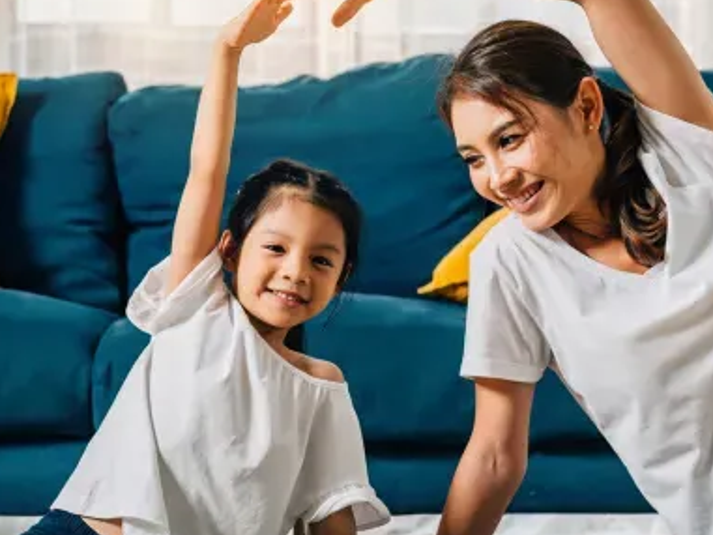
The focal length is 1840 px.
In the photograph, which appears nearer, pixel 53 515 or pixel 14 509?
pixel 53 515

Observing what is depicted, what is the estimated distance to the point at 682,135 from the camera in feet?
5.76

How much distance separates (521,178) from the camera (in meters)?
1.71

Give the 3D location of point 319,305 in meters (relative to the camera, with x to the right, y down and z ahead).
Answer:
(-0.04, 0.04, 1.86)

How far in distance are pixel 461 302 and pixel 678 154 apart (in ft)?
3.35

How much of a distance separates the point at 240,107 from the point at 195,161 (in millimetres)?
1274

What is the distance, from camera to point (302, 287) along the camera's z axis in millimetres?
1836

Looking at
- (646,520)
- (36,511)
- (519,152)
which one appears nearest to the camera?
(519,152)

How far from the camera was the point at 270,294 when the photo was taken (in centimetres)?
185

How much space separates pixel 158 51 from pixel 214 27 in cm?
13

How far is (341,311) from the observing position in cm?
253

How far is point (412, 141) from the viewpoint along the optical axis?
10.1 feet

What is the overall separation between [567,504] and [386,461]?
26 centimetres

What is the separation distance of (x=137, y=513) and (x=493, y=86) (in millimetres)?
534

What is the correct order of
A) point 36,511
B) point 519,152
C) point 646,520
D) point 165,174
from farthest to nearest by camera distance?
point 646,520
point 165,174
point 36,511
point 519,152

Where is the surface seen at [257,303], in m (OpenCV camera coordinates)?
(-0.10, 0.04, 1.85)

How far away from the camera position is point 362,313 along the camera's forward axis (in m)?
2.55

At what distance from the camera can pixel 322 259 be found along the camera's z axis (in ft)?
6.11

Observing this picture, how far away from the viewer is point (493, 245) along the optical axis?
71.0 inches

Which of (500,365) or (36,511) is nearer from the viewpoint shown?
(500,365)

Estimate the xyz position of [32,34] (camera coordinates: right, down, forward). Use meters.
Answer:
(-0.70, -0.50, 4.00)

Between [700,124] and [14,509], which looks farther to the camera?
[14,509]

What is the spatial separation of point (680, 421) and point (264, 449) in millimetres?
405
